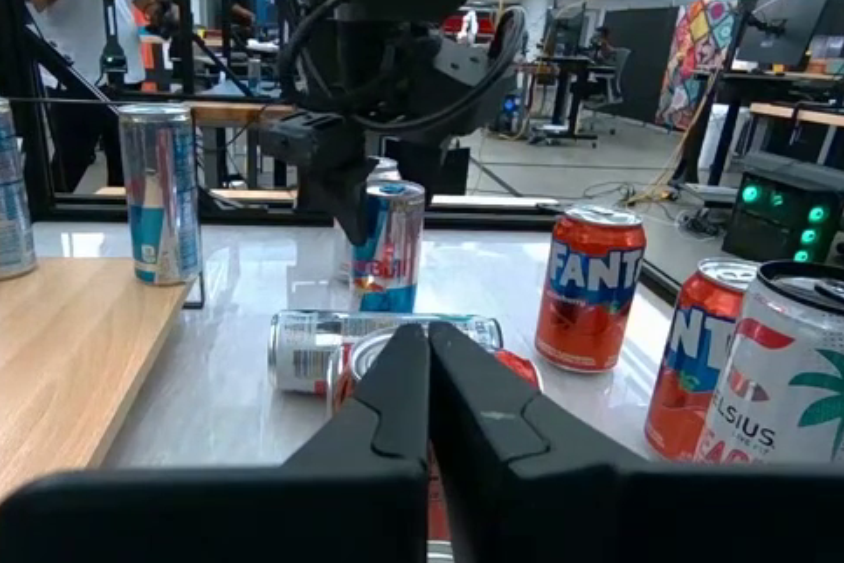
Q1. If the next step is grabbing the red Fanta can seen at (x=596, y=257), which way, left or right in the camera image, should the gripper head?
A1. right

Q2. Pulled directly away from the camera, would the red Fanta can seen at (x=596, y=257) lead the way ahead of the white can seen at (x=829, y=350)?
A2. yes

